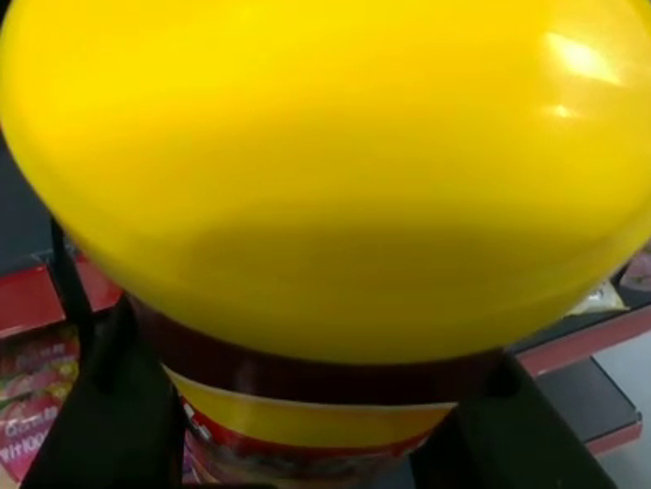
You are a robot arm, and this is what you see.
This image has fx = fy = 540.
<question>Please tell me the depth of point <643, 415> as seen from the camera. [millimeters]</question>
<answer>Around 1216 millimeters</answer>
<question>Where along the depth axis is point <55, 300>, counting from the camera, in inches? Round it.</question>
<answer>Around 13 inches</answer>
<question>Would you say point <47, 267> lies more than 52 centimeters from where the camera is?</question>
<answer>No</answer>
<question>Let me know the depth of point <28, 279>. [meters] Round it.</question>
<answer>Around 0.31 meters</answer>
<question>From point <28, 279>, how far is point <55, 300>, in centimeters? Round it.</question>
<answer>Around 2 centimeters</answer>
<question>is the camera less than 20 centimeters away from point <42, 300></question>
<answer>No</answer>
